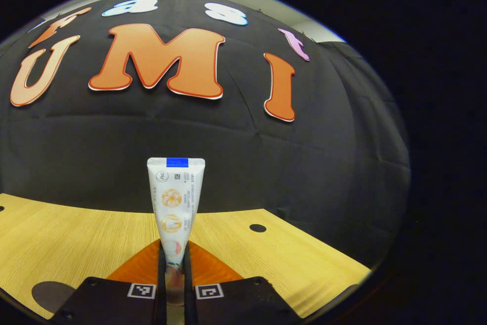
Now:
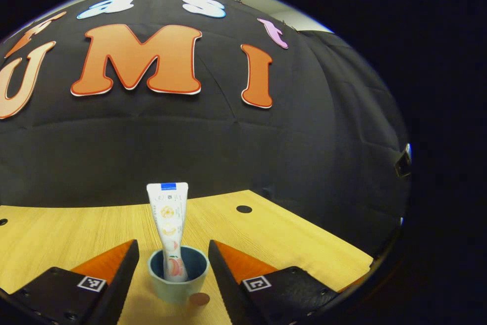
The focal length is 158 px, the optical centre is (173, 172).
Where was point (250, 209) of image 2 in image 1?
[264, 228]
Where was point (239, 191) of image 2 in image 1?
[253, 210]
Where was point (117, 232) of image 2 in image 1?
[116, 237]
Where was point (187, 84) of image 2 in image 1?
[208, 88]
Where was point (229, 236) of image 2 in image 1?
[239, 254]
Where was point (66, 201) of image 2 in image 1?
[68, 198]
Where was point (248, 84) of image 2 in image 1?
[271, 94]
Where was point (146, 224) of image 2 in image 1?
[149, 234]
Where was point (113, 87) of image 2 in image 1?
[132, 84]
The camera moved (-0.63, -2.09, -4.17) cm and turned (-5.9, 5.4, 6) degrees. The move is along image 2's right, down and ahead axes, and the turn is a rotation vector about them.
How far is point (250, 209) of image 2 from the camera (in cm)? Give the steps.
Same point in image 1: (264, 228)
Lens distortion: too large to triangulate
Depth ≈ 51.5 cm
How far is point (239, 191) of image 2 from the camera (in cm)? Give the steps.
Same point in image 1: (253, 210)
Lens distortion: too large to triangulate
Depth ≈ 66.5 cm
